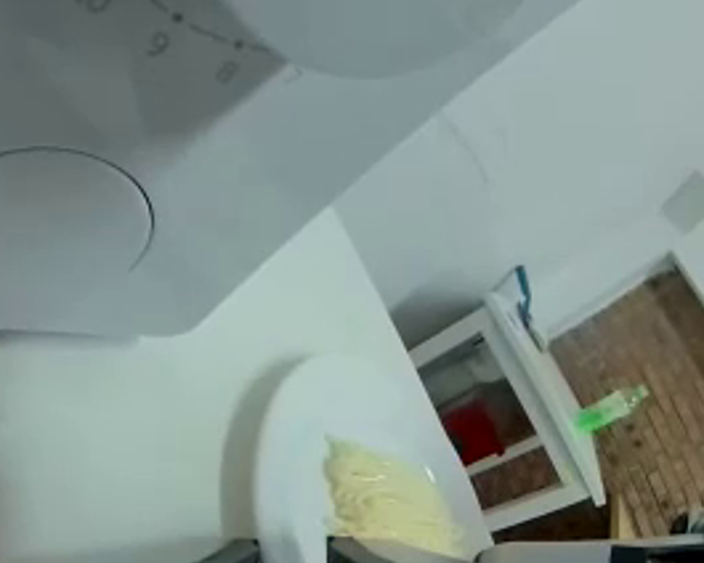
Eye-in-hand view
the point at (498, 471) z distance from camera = 1.621 meters.
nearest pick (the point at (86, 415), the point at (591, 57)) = The point at (86, 415).
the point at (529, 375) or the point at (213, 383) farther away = The point at (529, 375).
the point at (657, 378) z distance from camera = 1.533 meters.
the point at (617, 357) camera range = 1.649 meters.
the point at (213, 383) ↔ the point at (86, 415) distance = 0.049 meters.
